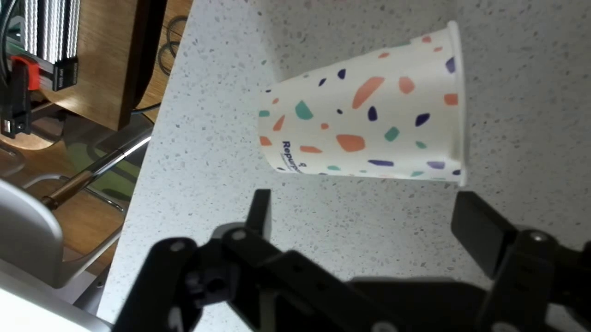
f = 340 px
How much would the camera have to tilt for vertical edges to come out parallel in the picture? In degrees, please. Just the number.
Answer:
60
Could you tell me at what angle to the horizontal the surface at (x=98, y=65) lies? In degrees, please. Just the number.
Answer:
2
